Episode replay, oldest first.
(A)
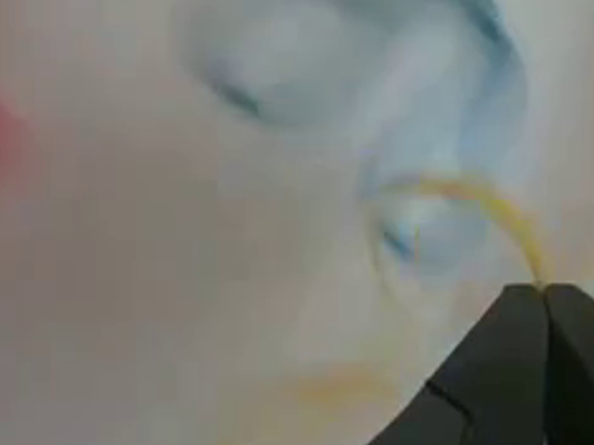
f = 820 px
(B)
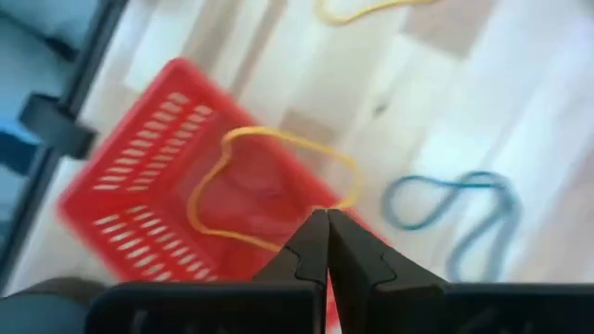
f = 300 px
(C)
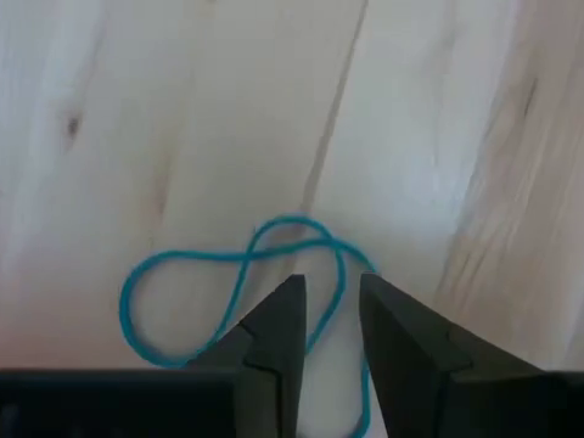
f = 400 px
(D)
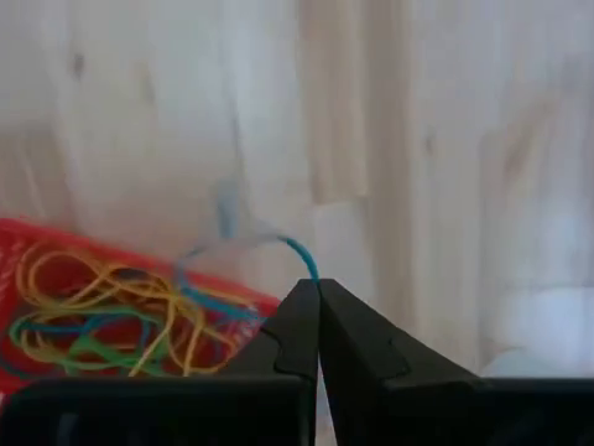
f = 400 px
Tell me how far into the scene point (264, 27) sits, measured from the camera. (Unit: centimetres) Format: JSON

{"answer_cm": 23.1}

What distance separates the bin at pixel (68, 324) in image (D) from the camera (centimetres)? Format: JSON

{"answer_cm": 20.2}

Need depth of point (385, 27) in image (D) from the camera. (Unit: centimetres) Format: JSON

{"answer_cm": 26.6}

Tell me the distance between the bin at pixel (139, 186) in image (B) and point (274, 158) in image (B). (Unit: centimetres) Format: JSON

{"answer_cm": 9.5}

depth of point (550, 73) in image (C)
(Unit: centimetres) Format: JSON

{"answer_cm": 11.7}

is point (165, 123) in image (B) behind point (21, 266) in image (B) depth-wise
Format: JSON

{"answer": false}

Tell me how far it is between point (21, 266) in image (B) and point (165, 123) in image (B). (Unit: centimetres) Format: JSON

{"answer_cm": 18.3}

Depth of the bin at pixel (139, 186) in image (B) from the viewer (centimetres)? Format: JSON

{"answer_cm": 20.6}

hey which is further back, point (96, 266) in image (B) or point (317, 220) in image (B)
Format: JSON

{"answer": "point (96, 266) in image (B)"}

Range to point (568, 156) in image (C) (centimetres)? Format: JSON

{"answer_cm": 11.8}

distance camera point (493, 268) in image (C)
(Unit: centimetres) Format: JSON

{"answer_cm": 12.1}

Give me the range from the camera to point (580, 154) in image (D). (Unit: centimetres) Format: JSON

{"answer_cm": 38.4}

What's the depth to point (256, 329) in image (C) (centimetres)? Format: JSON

{"answer_cm": 7.2}

